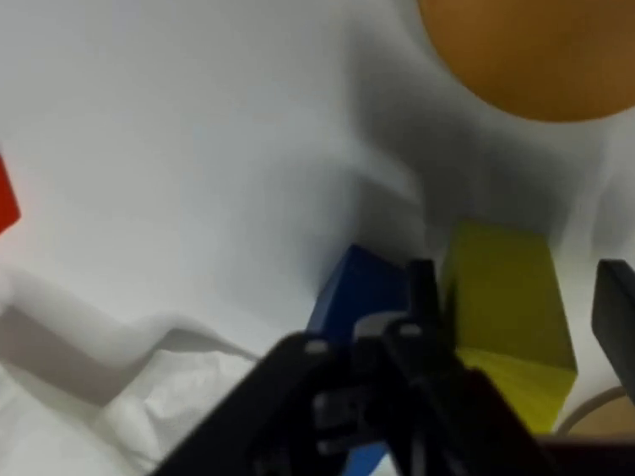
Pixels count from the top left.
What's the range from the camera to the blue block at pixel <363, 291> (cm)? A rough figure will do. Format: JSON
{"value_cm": 18}

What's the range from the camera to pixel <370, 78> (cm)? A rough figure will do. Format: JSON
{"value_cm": 17}

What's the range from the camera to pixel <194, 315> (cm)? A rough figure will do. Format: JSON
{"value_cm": 23}

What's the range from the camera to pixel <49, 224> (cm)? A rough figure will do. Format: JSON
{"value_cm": 22}

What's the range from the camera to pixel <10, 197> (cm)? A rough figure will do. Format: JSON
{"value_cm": 21}

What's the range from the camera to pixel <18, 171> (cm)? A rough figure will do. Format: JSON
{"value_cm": 21}

